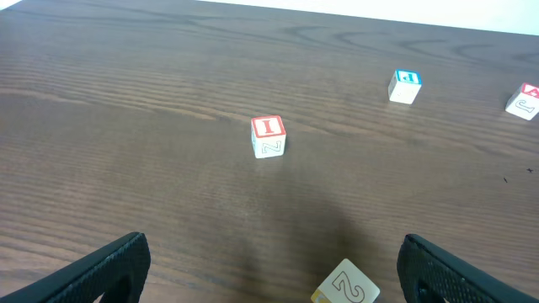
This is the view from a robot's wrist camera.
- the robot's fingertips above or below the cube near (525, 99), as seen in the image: below
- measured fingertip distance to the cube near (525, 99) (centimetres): 41.4
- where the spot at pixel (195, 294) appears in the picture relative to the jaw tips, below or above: below
